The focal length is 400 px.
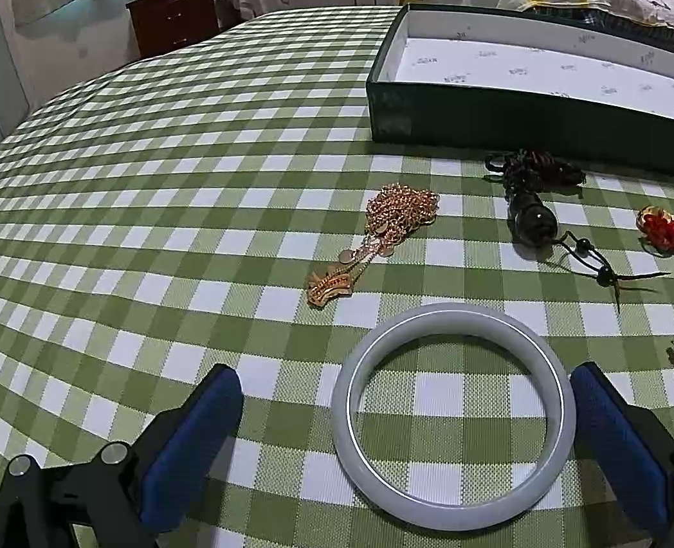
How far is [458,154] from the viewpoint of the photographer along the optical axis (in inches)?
7.42

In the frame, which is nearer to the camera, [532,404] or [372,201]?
[532,404]

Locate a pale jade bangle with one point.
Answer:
(453, 417)

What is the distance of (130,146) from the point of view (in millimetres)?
244

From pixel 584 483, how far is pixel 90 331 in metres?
0.18

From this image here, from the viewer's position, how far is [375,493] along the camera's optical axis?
9.0 centimetres

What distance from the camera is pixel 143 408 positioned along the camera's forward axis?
0.12 m

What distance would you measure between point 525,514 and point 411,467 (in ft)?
0.11

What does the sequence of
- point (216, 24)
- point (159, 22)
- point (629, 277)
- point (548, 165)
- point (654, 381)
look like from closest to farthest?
point (654, 381)
point (629, 277)
point (548, 165)
point (159, 22)
point (216, 24)

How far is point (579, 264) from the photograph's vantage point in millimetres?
134

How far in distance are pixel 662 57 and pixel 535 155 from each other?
292 millimetres

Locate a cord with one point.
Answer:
[532, 217]

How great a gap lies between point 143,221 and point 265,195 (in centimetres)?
6.7

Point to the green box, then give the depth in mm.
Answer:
(586,136), 163 mm

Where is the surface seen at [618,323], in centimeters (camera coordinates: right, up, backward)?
(9.9, -1.9, -11.5)

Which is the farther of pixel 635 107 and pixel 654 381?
pixel 635 107

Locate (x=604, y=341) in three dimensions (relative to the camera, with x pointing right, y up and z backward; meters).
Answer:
(0.090, -0.024, -0.111)

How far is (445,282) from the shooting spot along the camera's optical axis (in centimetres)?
13.8

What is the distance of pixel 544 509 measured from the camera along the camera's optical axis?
0.08 metres

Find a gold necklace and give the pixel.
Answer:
(387, 236)

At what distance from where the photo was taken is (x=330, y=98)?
24.6cm
